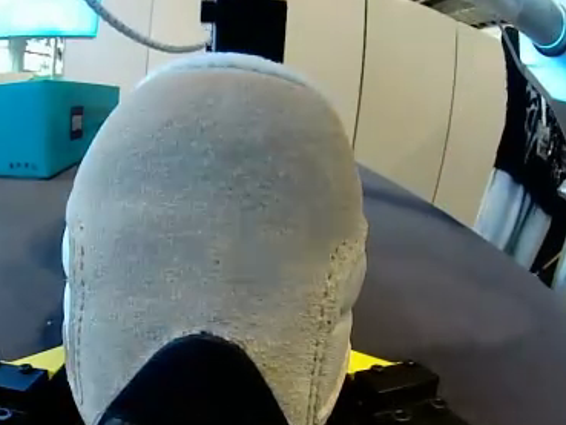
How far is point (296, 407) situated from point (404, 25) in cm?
255.4

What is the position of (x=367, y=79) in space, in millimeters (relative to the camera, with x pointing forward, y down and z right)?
(2114, -923, 635)

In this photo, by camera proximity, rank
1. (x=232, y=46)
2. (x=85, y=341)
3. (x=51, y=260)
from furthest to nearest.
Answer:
1. (x=51, y=260)
2. (x=232, y=46)
3. (x=85, y=341)

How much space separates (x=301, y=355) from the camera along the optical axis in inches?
2.86

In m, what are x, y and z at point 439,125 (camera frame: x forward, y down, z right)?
(2.249, -0.659, 1.243)

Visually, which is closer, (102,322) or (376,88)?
(102,322)

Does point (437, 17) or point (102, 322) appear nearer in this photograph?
point (102, 322)

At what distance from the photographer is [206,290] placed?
2.63 inches

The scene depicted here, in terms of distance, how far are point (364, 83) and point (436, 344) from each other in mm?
2227

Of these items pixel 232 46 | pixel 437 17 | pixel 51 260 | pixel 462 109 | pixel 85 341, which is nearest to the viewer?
pixel 85 341

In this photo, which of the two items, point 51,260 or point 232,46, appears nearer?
point 232,46

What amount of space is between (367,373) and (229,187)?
0.07 m

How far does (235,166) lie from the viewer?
0.07 metres

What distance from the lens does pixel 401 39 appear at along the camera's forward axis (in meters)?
2.02

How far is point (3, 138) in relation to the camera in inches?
12.44

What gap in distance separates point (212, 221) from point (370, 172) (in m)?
0.76

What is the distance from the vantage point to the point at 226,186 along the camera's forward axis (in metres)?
0.07

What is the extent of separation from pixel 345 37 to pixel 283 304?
92.20 inches

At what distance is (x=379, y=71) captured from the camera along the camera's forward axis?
2099mm

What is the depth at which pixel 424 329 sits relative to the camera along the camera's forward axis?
200 millimetres

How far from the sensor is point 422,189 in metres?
2.41

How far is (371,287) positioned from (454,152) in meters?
2.54

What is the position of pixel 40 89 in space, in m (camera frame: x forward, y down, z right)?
(0.310, -0.167, -0.301)
